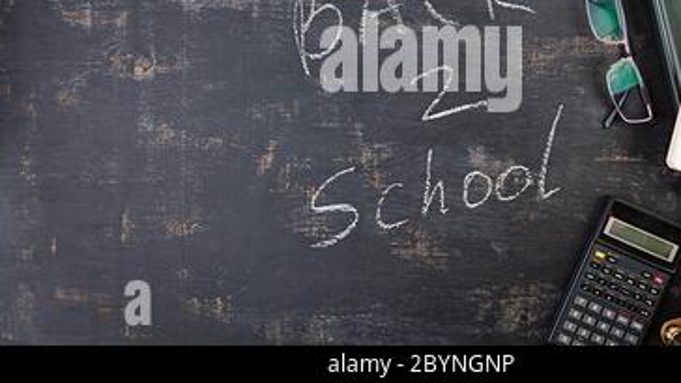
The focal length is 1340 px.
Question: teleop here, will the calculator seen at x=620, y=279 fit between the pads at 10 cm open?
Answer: yes

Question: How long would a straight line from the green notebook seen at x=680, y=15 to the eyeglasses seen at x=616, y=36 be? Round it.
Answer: approximately 6 cm

